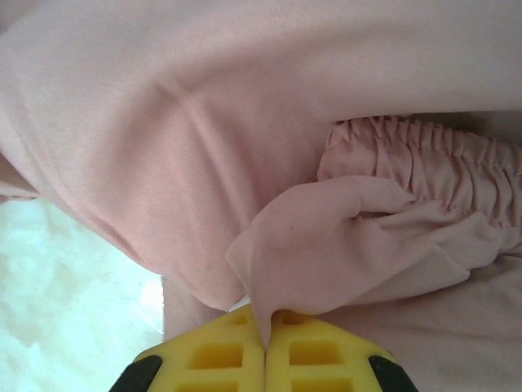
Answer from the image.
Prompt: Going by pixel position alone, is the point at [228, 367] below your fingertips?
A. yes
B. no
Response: A

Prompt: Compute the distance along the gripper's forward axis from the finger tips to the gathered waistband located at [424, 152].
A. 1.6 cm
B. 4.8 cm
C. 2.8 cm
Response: C

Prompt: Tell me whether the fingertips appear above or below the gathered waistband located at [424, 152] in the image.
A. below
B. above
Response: A

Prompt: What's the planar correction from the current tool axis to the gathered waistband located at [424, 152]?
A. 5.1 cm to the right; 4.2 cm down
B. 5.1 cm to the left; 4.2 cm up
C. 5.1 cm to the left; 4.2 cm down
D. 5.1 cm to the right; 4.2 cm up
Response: D

